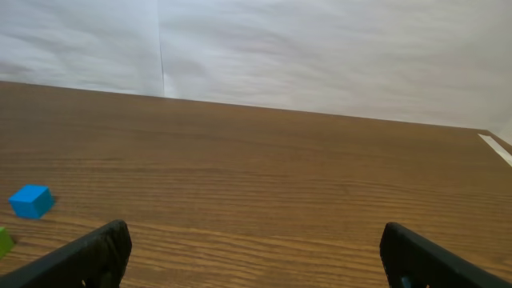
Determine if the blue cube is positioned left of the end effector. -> yes
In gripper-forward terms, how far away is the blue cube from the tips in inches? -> 5.9in
